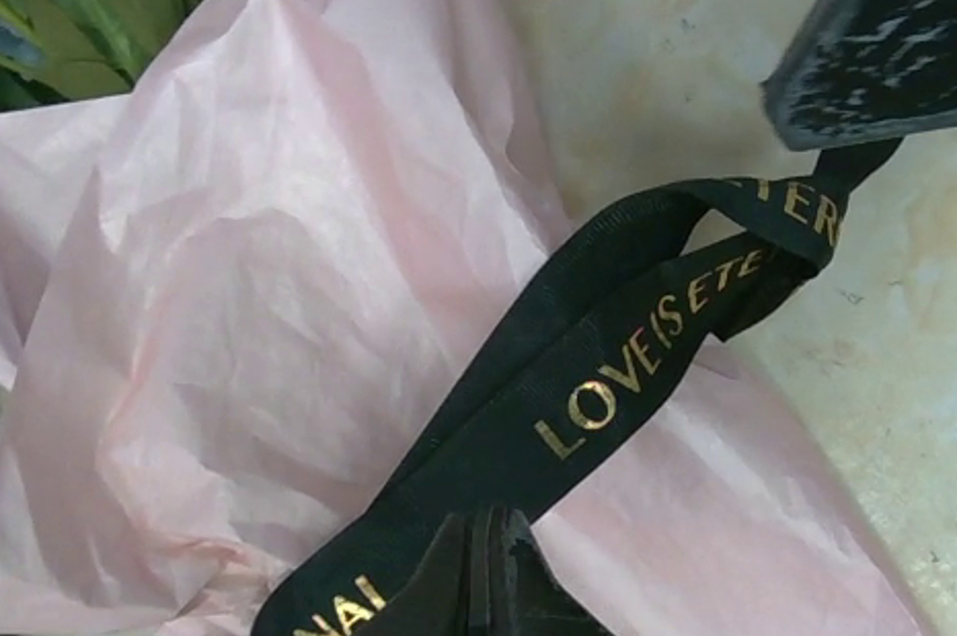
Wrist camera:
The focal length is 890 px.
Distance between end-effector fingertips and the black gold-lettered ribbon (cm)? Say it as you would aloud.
five centimetres
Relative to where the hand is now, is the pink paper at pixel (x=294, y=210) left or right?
left
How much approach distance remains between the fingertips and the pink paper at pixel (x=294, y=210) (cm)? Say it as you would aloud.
nine centimetres
